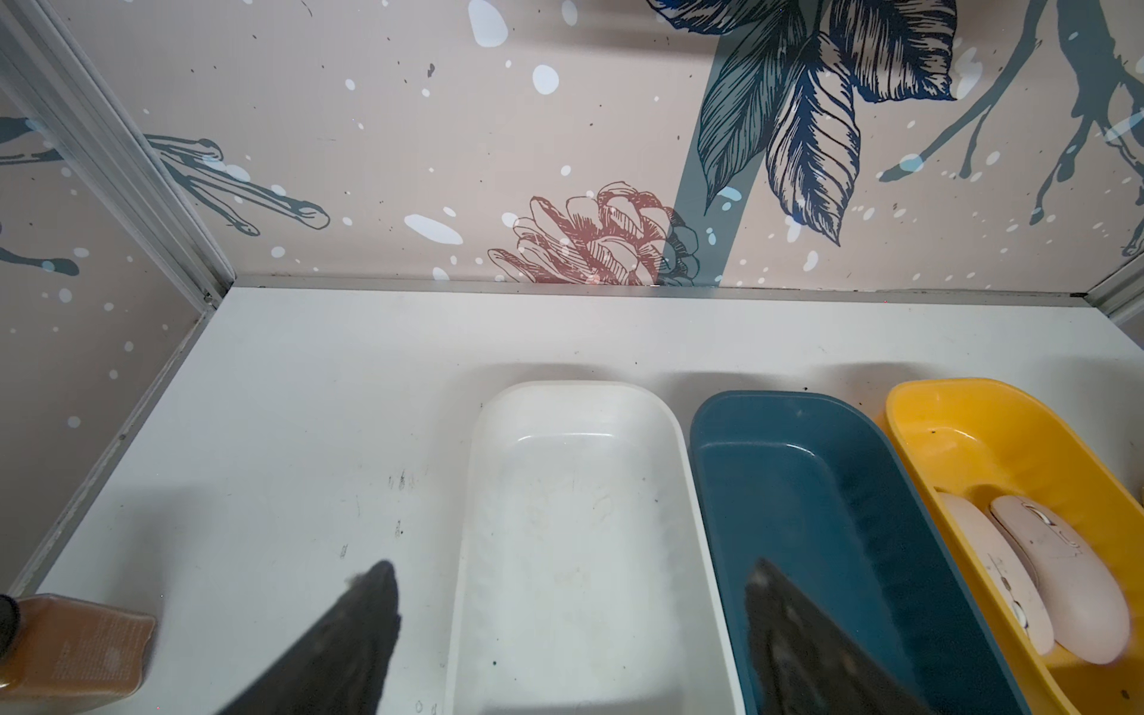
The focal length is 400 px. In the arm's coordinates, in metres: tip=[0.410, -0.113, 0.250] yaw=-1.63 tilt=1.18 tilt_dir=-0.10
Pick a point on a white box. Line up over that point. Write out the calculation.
White box: at (575, 469)
Spot straight below the gripper: (540, 668)
Gap right in the image ≈ 0.025 m
Gap up in the image ≈ 0.133 m
Image right, in the arm's axes = (cos(yaw), sin(yaw)) = (cos(-1.63), sin(-1.63)) = (-0.059, -0.998)
Image up, in the arm's axes = (-sin(yaw), cos(yaw)) = (0.998, -0.059)
Move = gap right · image right + gap up · image up = 0.025 · (-0.059, -0.998) + 0.133 · (0.998, -0.059) = (0.131, -0.033) m
New position = tip + move = (0.410, -0.113) + (0.131, -0.033) = (0.541, -0.146) m
Distance to move = √(0.131² + (-0.033)²) = 0.135 m
Lined up already (within 0.02 m)? 0.135 ≥ 0.02, so no
